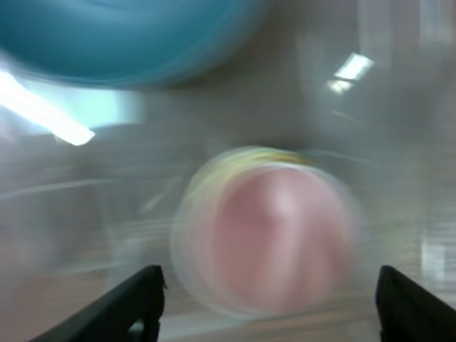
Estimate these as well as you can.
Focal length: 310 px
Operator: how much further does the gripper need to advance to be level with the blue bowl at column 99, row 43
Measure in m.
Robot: 0.161 m.
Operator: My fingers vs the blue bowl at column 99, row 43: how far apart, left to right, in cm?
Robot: It comes to 12.1 cm to the left.
